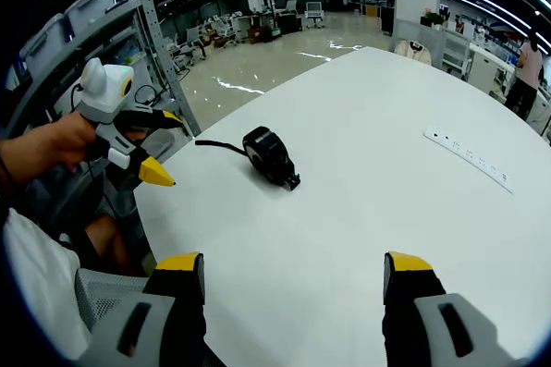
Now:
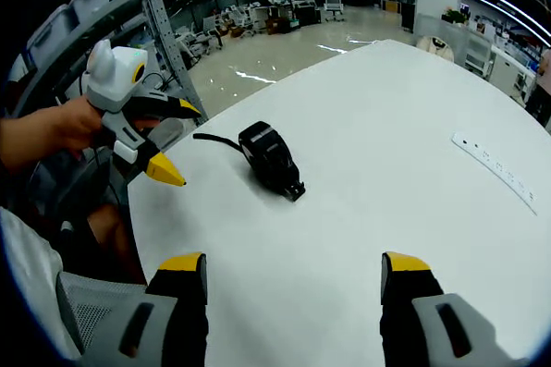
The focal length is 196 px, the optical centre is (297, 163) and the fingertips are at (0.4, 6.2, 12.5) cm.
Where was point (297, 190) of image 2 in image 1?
[293, 180]
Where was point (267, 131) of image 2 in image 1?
[268, 134]
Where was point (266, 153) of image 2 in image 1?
[269, 151]
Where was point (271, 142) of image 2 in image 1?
[272, 142]
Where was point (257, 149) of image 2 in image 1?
[261, 148]
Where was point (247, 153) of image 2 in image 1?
[251, 153]
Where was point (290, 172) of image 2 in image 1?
[287, 166]
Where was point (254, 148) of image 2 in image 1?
[259, 147]
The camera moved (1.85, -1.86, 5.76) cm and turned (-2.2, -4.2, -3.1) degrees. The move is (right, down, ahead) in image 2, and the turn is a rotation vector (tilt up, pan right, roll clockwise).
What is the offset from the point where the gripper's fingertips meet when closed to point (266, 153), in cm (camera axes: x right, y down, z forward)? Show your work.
Match in image 1: (269, 151)
Lens distortion: small
With the camera's turn undone = (269, 151) rotated by (2.2, 4.2, 3.1) degrees = (284, 142)
Shift in x = 284 − 266 = 18 px
Pixels from centre = 284 − 297 = -13 px
Depth = (focal length × move right − pixels from centre × move ahead) ÷ shift = (196 × 1.85 − (-13) × 5.76) ÷ 18 = (362.6 − (-74.88)) ÷ 18 = 437.48 ÷ 18 = 24.3 cm
Right of the camera = (x − centre x) × depth ÷ focal length = (266 − 297) × 24.3 ÷ 196 = -3.8 cm
Down from the camera = (y − centre y) × depth ÷ focal length = (153 − 163) × 24.3 ÷ 196 = -1.2 cm
From the fingertips = (right, down, depth) − fingertips = (-3.8, -1.2, 24.3) − (0.4, 6.2, 12.5) = (-4.2, -7.4, 11.8) cm
Would closing now pinch that exact spot? no
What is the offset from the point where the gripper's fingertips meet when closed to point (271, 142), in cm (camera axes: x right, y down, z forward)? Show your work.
Match in image 1: (272, 142)
Lens distortion: small
With the camera's turn undone = (272, 142) rotated by (2.2, 4.2, 3.1) degrees = (288, 134)
Shift in x = 288 − 271 = 17 px
Pixels from centre = 288 − 297 = -9 px
Depth = (focal length × move right − pixels from centre × move ahead) ÷ shift = (196 × 1.85 − (-9) × 5.76) ÷ 17 = (362.6 − (-51.84)) ÷ 17 = 414.44 ÷ 17 = 24.4 cm
Right of the camera = (x − centre x) × depth ÷ focal length = (271 − 297) × 24.4 ÷ 196 = -3.2 cm
Down from the camera = (y − centre y) × depth ÷ focal length = (142 − 163) × 24.4 ÷ 196 = -2.6 cm
From the fingertips = (right, down, depth) − fingertips = (-3.2, -2.6, 24.4) − (0.4, 6.2, 12.5) = (-3.6, -8.8, 11.9) cm
Would closing now pinch that exact spot? no
